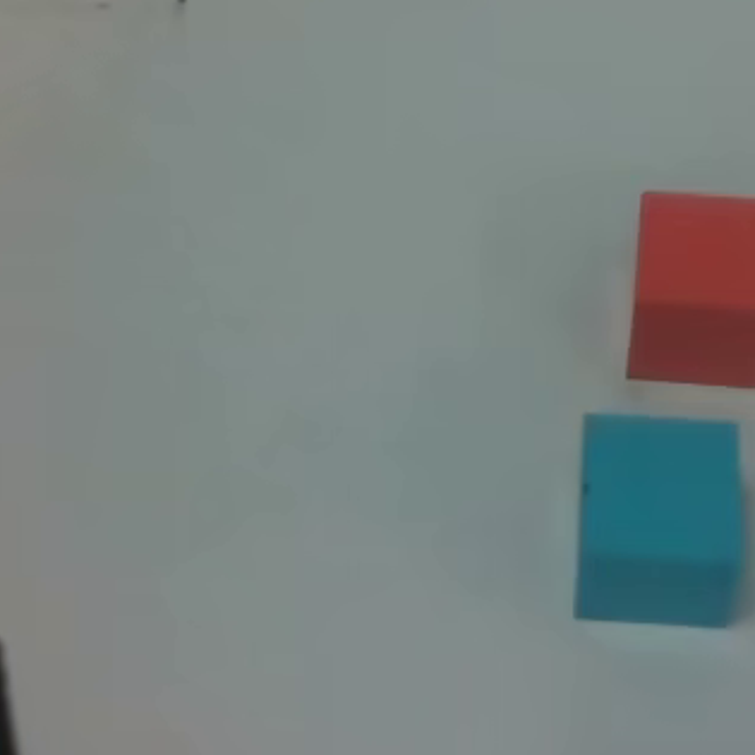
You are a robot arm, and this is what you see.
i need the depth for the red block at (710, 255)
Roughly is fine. 39 centimeters
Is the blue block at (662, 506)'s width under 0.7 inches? no
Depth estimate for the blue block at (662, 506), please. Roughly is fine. 35 centimeters
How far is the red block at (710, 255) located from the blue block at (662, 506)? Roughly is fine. 8 centimeters
